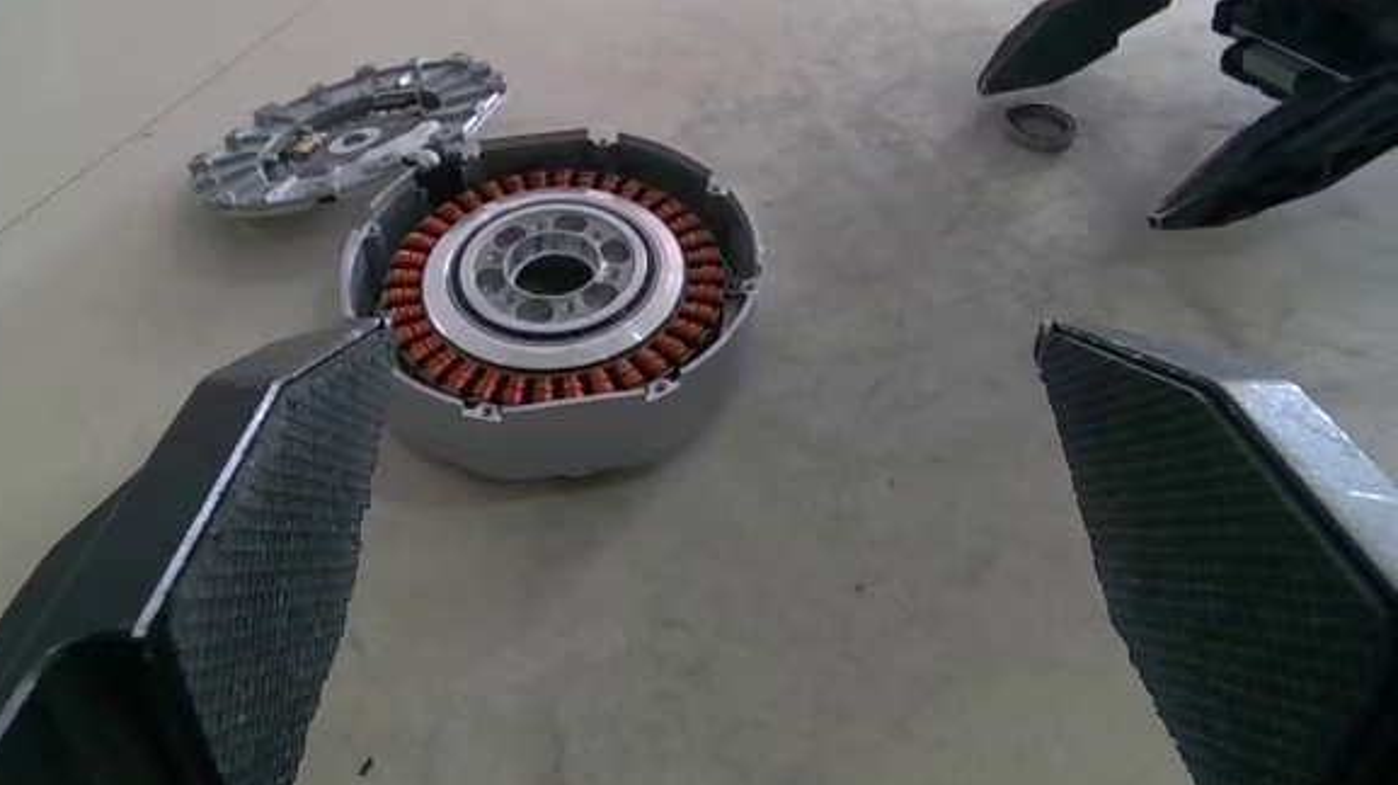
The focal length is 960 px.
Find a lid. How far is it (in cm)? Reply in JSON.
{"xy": [323, 146], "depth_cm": 27.6}
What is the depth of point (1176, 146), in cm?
28.0
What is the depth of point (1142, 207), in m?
0.259
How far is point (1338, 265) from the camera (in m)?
0.237
